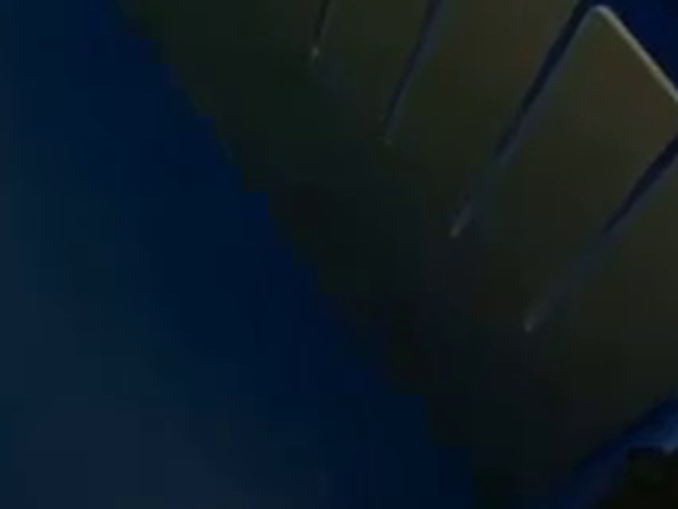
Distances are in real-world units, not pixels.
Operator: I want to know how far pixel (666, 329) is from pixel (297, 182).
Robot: 0.141 metres
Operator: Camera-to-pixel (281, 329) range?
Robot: 0.337 metres
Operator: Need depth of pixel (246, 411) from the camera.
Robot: 0.327 metres
